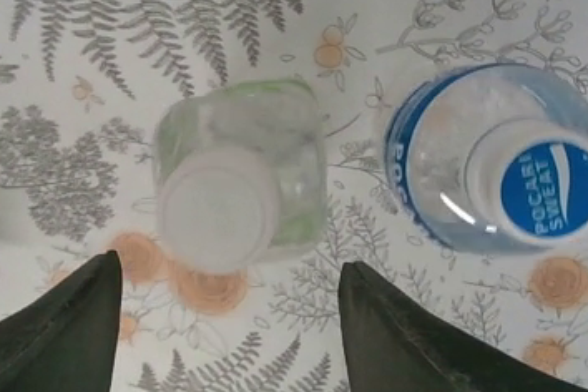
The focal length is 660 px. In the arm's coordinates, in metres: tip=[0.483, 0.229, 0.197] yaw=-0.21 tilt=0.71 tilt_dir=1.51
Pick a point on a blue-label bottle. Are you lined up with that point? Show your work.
Blue-label bottle: pixel (484, 160)
Going straight down, the gripper lands at: (242, 245)
Error right in the image: about 0.063 m
Error up in the image: about 0.022 m
Image right, in the arm's axes = (cos(yaw), sin(yaw)) = (cos(-0.21), sin(-0.21)) = (0.978, -0.208)
Image up, in the arm's axes = (-sin(yaw), cos(yaw)) = (0.208, 0.978)
Move = error right * image right + error up * image up = 0.063 * (0.978, -0.208) + 0.022 * (0.208, 0.978) = (0.066, 0.008) m
Goal = tip + move = (0.483, 0.229) + (0.066, 0.008) = (0.549, 0.237) m
Length of the move = sqrt(0.066^2 + 0.008^2) = 0.066 m
Lined up (within 0.02 m)? 0.066 >= 0.02, so no
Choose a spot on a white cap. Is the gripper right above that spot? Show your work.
White cap: pixel (221, 211)
Going straight down, the gripper lands at: (242, 245)
Error right in the image: about -0.005 m
Error up in the image: about 0.009 m
Image right, in the arm's axes = (cos(yaw), sin(yaw)) = (cos(-0.21), sin(-0.21)) = (0.978, -0.208)
Image up, in the arm's axes = (-sin(yaw), cos(yaw)) = (0.208, 0.978)
Move = error right * image right + error up * image up = -0.005 * (0.978, -0.208) + 0.009 * (0.208, 0.978) = (-0.003, 0.010) m
Goal = tip + move = (0.483, 0.229) + (-0.003, 0.010) = (0.480, 0.239) m
Length of the move = sqrt((-0.003)^2 + 0.010^2) = 0.010 m
Lined up (within 0.02 m)? 0.010 < 0.02, so yes
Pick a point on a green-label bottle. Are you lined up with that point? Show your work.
Green-label bottle: pixel (243, 170)
Going straight down, the gripper lands at: (242, 245)
Error right in the image: about 0.000 m
Error up in the image: about 0.019 m
Image right, in the arm's axes = (cos(yaw), sin(yaw)) = (cos(-0.21), sin(-0.21)) = (0.978, -0.208)
Image up, in the arm's axes = (-sin(yaw), cos(yaw)) = (0.208, 0.978)
Move = error right * image right + error up * image up = 0.000 * (0.978, -0.208) + 0.019 * (0.208, 0.978) = (0.004, 0.019) m
Goal = tip + move = (0.483, 0.229) + (0.004, 0.019) = (0.487, 0.248) m
Length of the move = sqrt(0.004^2 + 0.019^2) = 0.019 m
Lined up (within 0.02 m)? 0.019 < 0.02, so yes
